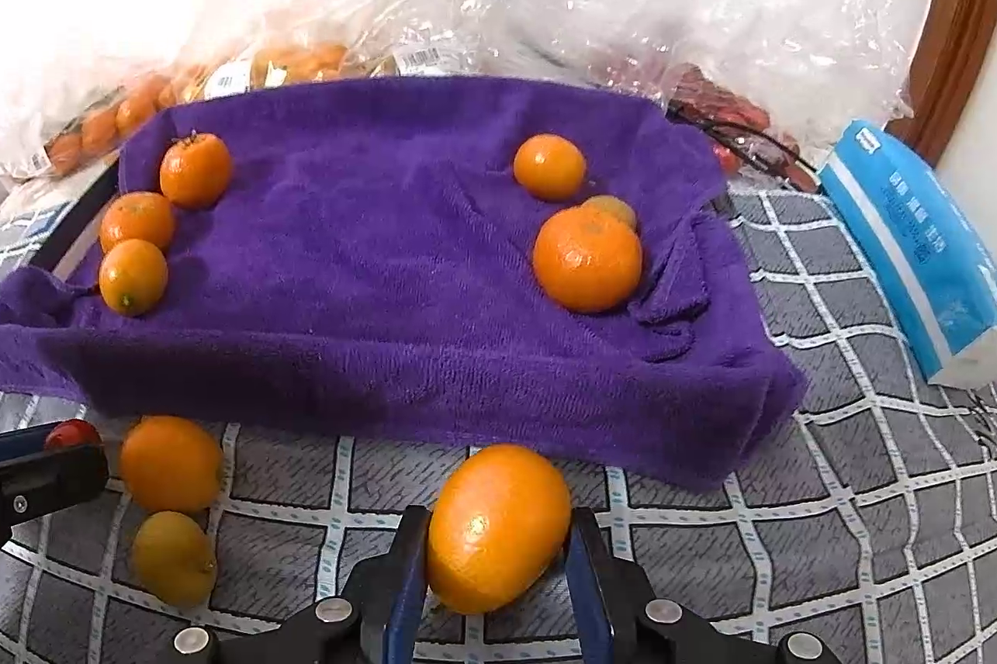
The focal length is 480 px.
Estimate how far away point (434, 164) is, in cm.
21.6
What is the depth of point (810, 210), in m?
0.22
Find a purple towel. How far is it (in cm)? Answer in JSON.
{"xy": [374, 306], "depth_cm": 17.2}
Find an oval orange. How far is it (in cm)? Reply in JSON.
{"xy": [498, 516], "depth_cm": 10.2}
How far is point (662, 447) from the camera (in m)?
0.13
